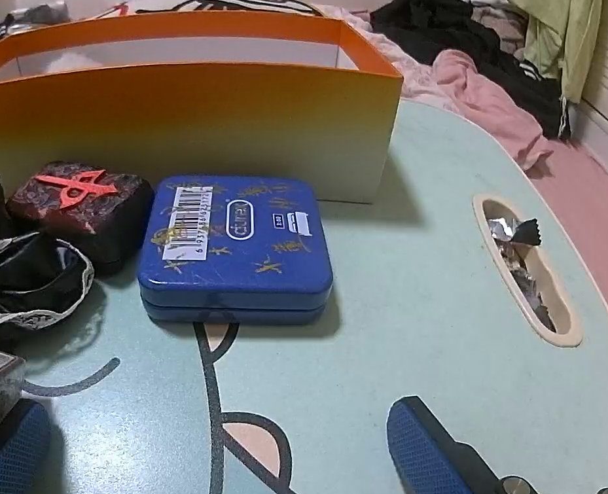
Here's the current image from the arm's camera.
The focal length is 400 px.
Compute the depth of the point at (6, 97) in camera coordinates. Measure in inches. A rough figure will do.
5 inches
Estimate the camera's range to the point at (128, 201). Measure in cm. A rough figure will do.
14 centimetres
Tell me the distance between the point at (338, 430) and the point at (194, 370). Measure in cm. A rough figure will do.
5 centimetres
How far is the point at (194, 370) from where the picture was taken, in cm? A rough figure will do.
12 centimetres
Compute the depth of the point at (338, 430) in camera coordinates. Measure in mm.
112 millimetres
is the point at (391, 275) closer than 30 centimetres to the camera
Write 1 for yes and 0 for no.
1
